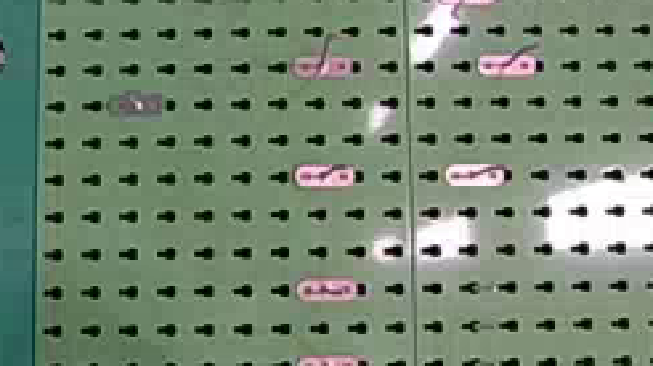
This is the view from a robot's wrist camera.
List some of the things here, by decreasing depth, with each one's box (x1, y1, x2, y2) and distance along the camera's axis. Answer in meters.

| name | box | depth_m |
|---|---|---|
| pink pegboard hook | [478, 53, 539, 77] | 0.771 |
| pink pegboard hook | [292, 56, 356, 80] | 0.771 |
| pink pegboard hook | [446, 164, 510, 188] | 0.764 |
| pink pegboard hook | [295, 164, 356, 188] | 0.760 |
| pink pegboard hook | [297, 278, 366, 302] | 0.752 |

